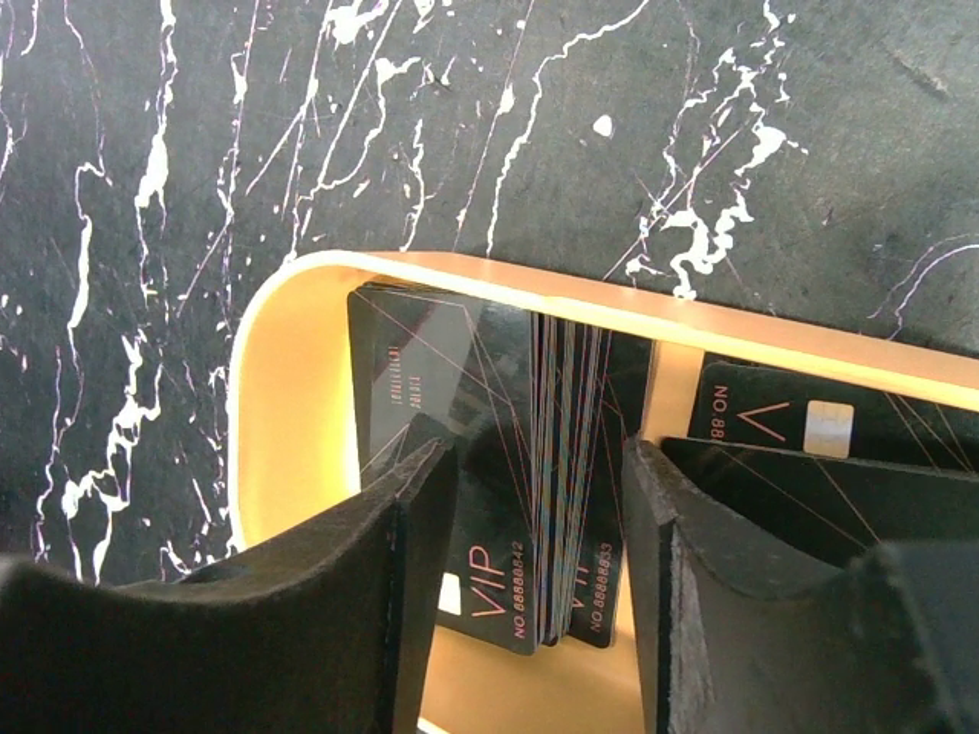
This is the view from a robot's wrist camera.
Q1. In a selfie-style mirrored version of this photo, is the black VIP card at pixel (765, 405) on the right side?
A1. No.

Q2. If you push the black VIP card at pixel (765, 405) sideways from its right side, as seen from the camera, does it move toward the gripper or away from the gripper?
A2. Toward the gripper.

